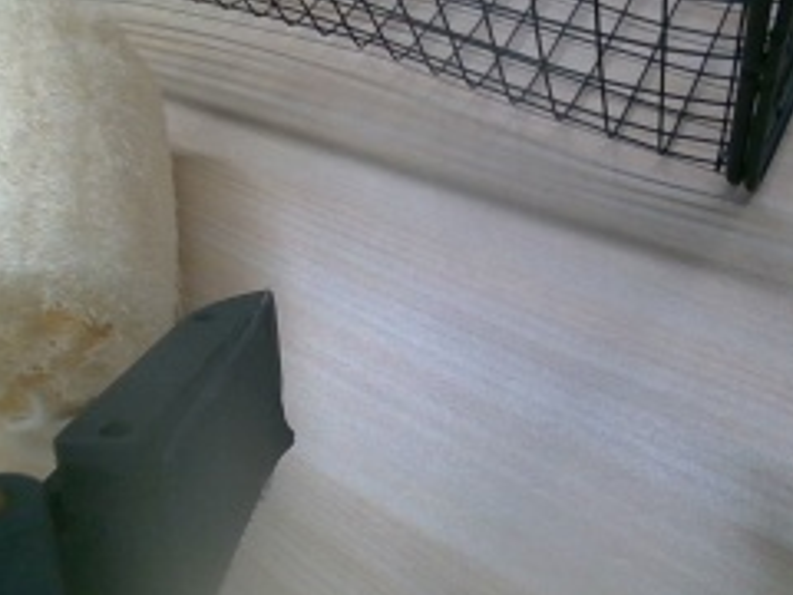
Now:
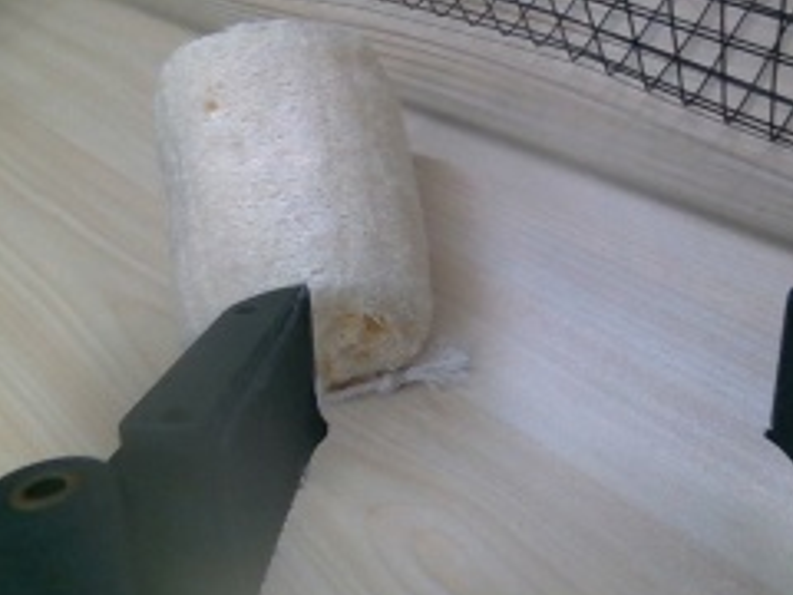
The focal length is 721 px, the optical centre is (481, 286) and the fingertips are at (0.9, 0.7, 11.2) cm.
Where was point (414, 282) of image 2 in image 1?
[133, 273]
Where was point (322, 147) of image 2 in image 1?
[20, 119]
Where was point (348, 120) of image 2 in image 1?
[62, 92]
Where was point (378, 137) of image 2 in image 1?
[104, 113]
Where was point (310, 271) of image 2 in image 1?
out of view
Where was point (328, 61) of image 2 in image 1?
[46, 29]
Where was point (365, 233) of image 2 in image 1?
[61, 213]
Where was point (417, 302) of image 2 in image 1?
[138, 297]
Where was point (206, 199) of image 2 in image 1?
out of view
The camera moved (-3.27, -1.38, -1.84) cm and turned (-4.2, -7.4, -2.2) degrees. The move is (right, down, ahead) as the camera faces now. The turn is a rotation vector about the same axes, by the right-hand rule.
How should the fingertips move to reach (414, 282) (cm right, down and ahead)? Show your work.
Same point in image 1: (133, 273)
Lens distortion: small
Without the rotation = (133, 273) rotated by (4.2, 7.4, 2.2) degrees = (242, 211)
Parallax in x = 242 − 414 = -172 px
Pixels from centre = 242 − 481 = -239 px
Depth = (focal length × move right − pixels from centre × move ahead) / parallax = (721 × (-3.27) − (-239) × (-1.84)) / (-172) = (-2357.67 − 439.76) / (-172) = -2797.43 / (-172) = 16.3 cm
Right of the camera = (x − centre x) × depth / focal length = (414 − 481) × 16.3 / 721 = -1.5 cm
Down from the camera = (y − centre y) × depth / focal length = (282 − 286) × 16.3 / 721 = -0.1 cm
Offset = (right, down, depth) − fingertips = (-1.5, -0.1, 16.3) − (0.9, 0.7, 11.2) = (-2.4, -0.8, 5.1) cm
If I closed now, would that point be between the fingertips? no
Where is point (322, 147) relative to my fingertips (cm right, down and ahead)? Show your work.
Same point in image 1: (20, 119)
Lens distortion: small
Without the rotation = (20, 119) rotated by (4.2, 7.4, 2.2) degrees = (141, 61)
Parallax in x = 141 − 322 = -181 px
Pixels from centre = 141 − 481 = -340 px
Depth = (focal length × move right − pixels from centre × move ahead) / parallax = (721 × (-3.27) − (-340) × (-1.84)) / (-181) = (-2357.67 − 625.6) / (-181) = -2983.27 / (-181) = 16.5 cm
Right of the camera = (x − centre x) × depth / focal length = (322 − 481) × 16.5 / 721 = -3.6 cm
Down from the camera = (y − centre y) × depth / focal length = (147 − 286) × 16.5 / 721 = -3.2 cm
Offset = (right, down, depth) − fingertips = (-3.6, -3.2, 16.5) − (0.9, 0.7, 11.2) = (-4.5, -3.9, 5.3) cm
If I closed now, would that point be between the fingertips? no
